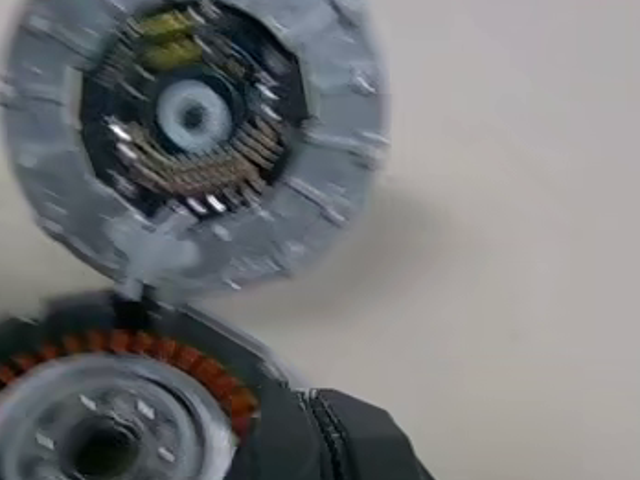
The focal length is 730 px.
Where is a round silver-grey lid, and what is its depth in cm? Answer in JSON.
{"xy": [190, 118], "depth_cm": 17.9}
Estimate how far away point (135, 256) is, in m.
0.18
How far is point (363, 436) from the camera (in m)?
0.08
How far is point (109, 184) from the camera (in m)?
0.18
